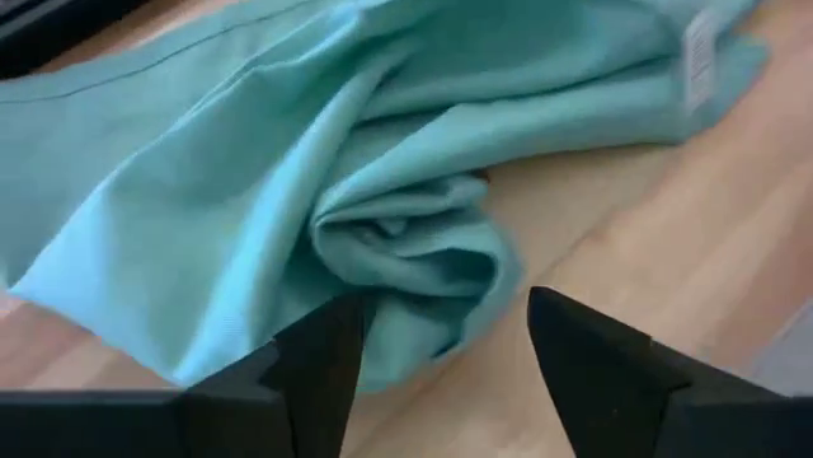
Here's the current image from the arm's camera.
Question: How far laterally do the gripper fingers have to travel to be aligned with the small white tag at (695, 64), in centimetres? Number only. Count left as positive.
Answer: -13.6

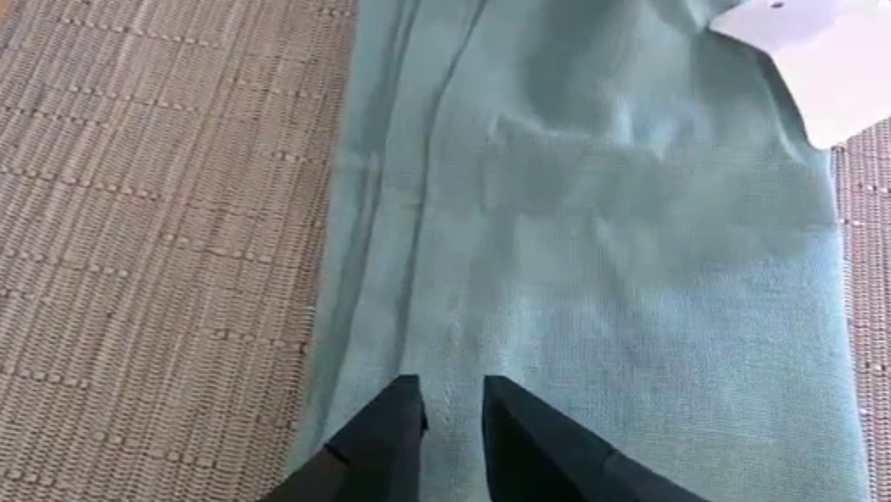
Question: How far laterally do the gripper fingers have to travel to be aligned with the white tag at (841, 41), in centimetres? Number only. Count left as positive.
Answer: -10.0

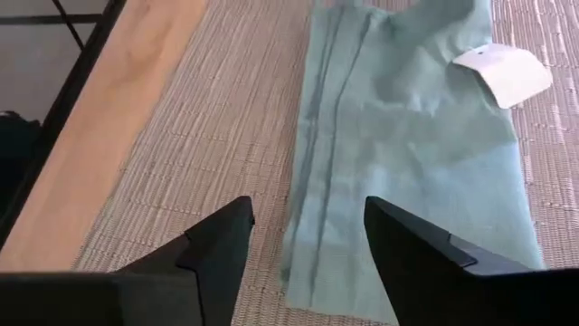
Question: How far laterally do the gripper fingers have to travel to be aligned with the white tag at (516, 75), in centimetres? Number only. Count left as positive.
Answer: -12.5

